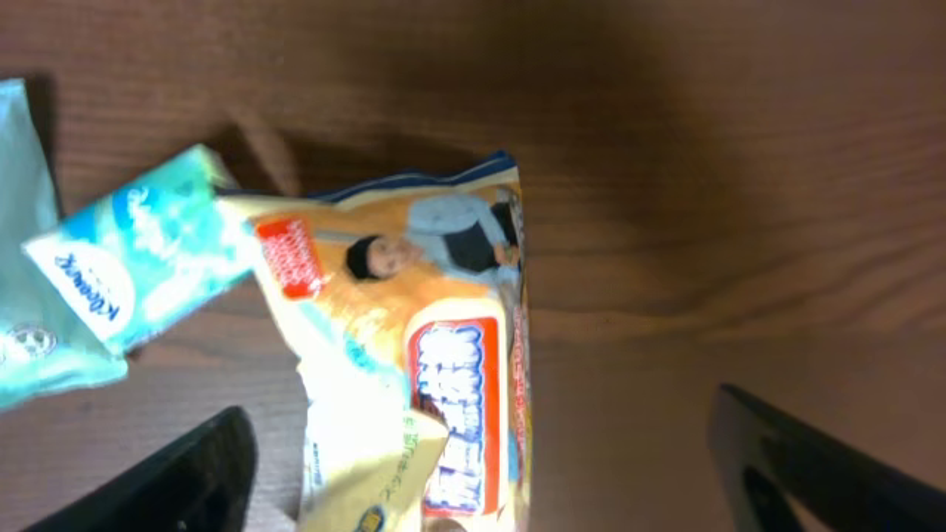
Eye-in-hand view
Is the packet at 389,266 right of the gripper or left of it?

Left

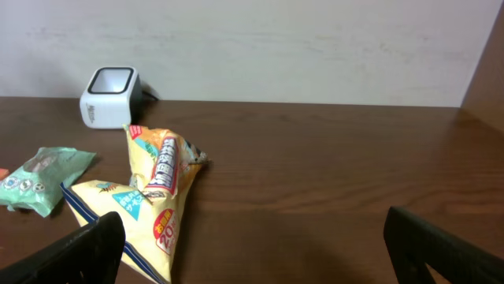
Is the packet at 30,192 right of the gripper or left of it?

Left

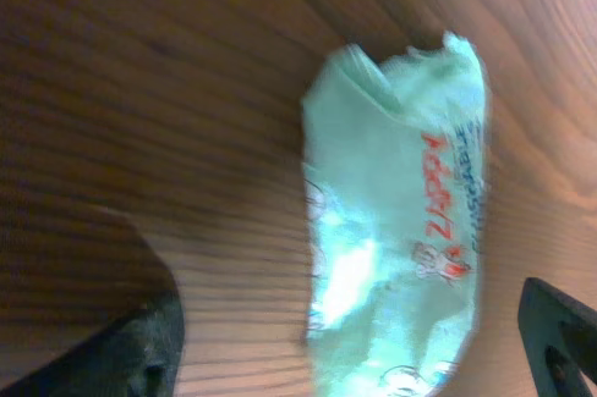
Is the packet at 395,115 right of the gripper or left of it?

Right

